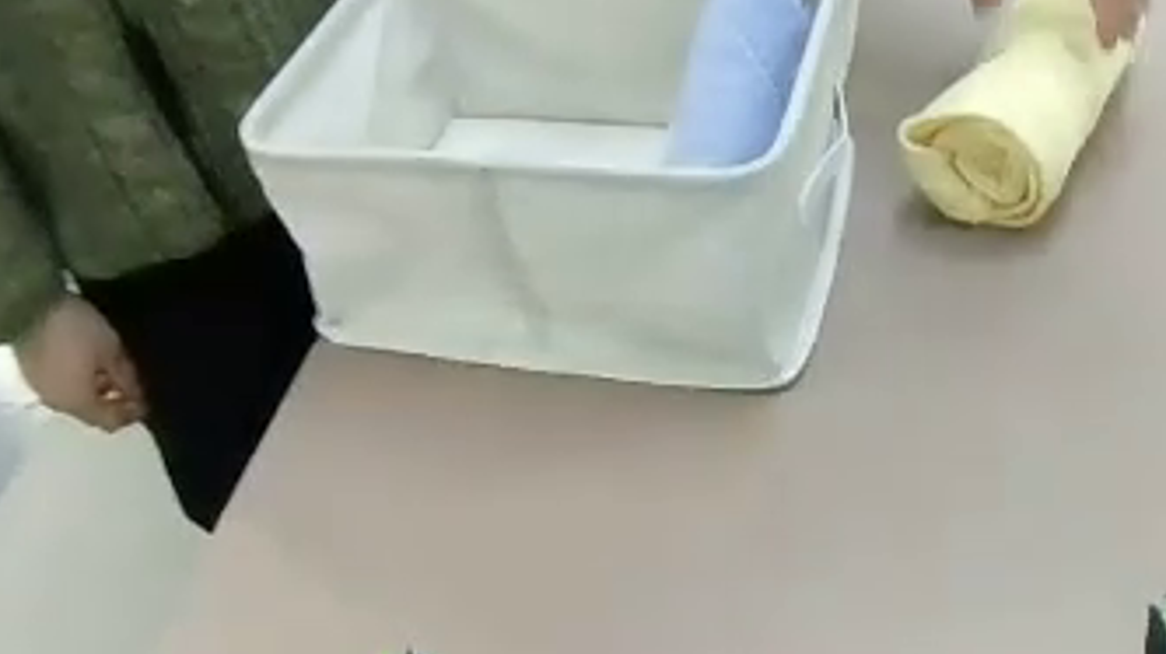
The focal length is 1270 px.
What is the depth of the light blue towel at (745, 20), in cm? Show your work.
Actual span ≈ 5.4 cm
Edges: (706, 8), (806, 39)
Span in pixels = √((806 − 706)² + (39 − 8)²) = 105 px
Distance from the camera = focal length × actual span ÷ span in pixels = 1270 × 5.4 ÷ 105 = 65.3 cm
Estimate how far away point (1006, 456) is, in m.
0.596
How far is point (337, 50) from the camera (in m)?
0.710
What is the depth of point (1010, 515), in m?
0.571
